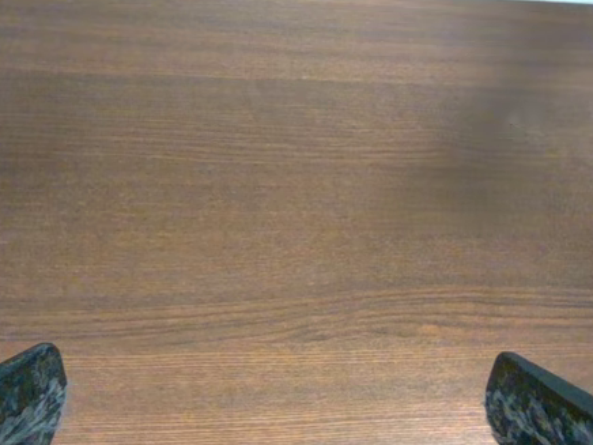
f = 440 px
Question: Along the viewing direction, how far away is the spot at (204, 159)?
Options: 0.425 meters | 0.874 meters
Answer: 0.425 meters

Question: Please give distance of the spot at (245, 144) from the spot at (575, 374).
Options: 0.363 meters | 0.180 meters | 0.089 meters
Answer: 0.363 meters

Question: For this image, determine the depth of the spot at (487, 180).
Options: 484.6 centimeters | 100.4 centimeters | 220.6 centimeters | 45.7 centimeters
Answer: 45.7 centimeters

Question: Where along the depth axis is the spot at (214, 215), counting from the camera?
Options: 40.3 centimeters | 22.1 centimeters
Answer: 40.3 centimeters

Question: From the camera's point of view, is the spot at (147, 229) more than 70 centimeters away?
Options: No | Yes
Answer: No

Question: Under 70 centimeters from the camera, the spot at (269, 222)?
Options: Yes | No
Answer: Yes

